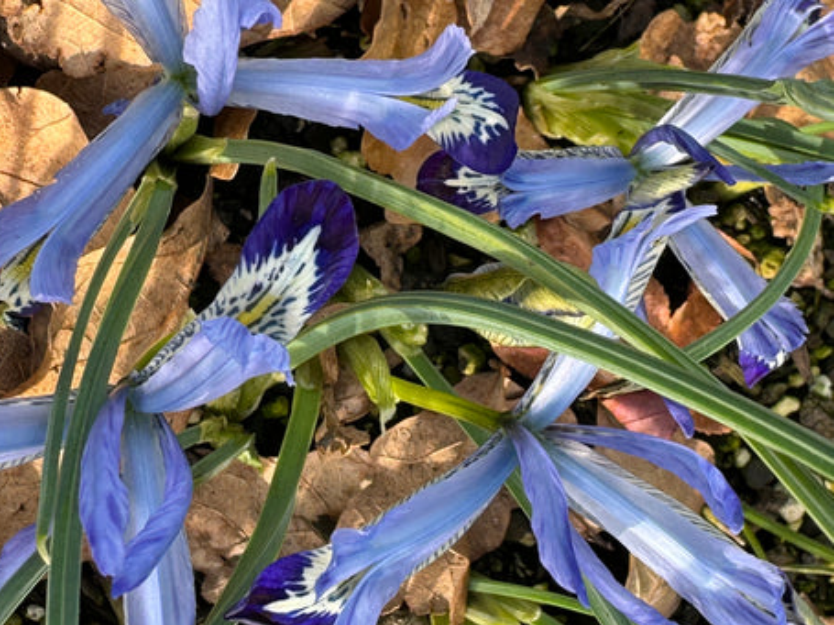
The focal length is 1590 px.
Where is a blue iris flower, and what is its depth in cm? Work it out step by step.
Location: (552, 492)
Edges: (228, 613), (728, 486)
Size in the image = √((728 − 228)² + (613 − 486)²) = 516 px
Actual size ≈ 6.8 cm
Distance = focal length × actual size ÷ size in the image = 1590 × 6.8 ÷ 516 = 21.0 cm
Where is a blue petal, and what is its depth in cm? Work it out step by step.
Location: (358, 88)
Edges: (231, 94), (462, 68)
Size in the image = √((462 − 231)² + (94 − 68)²) = 232 px
Actual size ≈ 3.0 cm
Distance = focal length × actual size ÷ size in the image = 1590 × 3.0 ÷ 232 = 20.6 cm
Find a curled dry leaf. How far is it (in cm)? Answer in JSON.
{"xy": [132, 347], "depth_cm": 25.8}
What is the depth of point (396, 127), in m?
0.20
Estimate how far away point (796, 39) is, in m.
0.23
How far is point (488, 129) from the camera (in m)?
0.21
